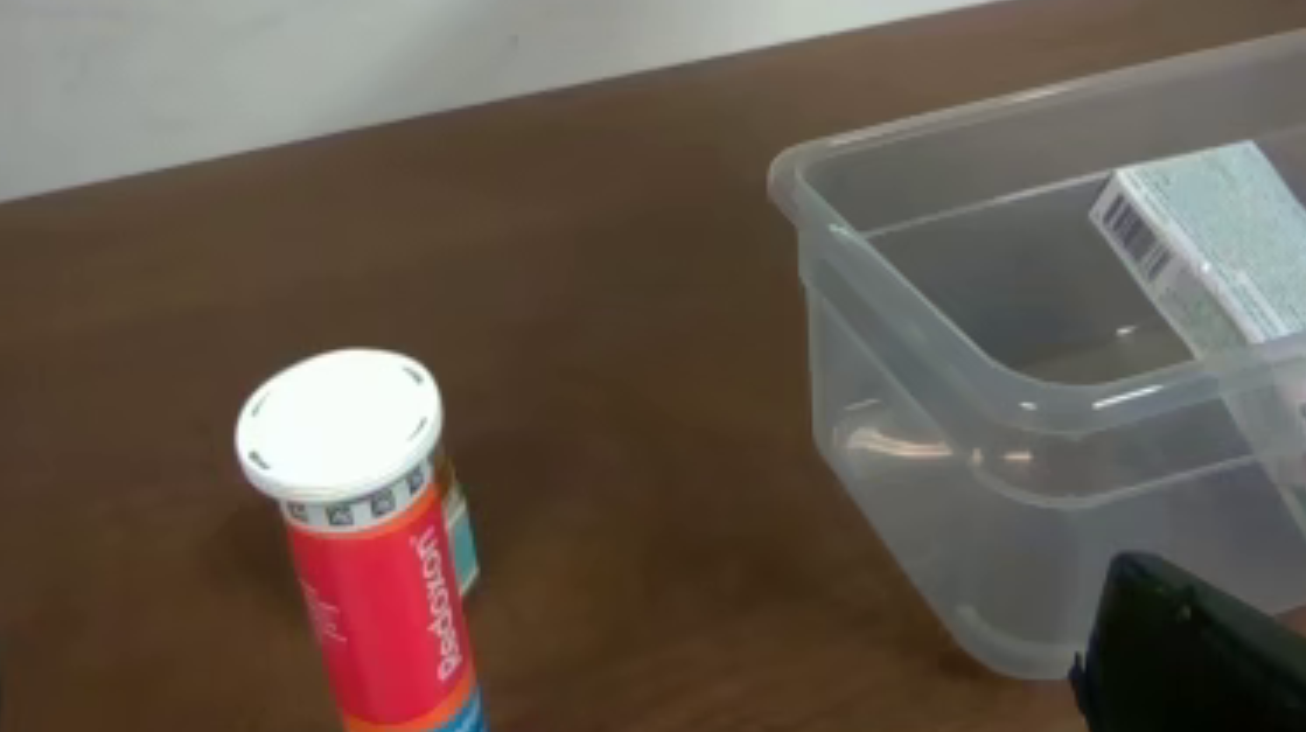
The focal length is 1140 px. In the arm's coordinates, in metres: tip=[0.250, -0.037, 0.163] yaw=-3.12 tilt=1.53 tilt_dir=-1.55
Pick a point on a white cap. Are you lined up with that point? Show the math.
White cap: at (341, 422)
Spot straight below the gripper: below the picture
Error right in the picture ≈ -0.036 m
Error up in the picture ≈ 0.078 m
Picture right, in the arm's axes = (cos(yaw), sin(yaw)) = (cos(-3.12), sin(-3.12)) = (-1.000, -0.022)
Picture up, in the arm's axes = (-sin(yaw), cos(yaw)) = (0.022, -1.000)
Move = error right × picture right + error up × picture up = -0.036 × (-1.000, -0.022) + 0.078 × (0.022, -1.000) = (0.038, -0.077) m
Goal = tip + move = (0.250, -0.037) + (0.038, -0.077) = (0.288, -0.114) m
Distance to move = √(0.038² + (-0.077)²) = 0.086 m
Lined up (within 0.02 m)? 0.086 ≥ 0.02, so no
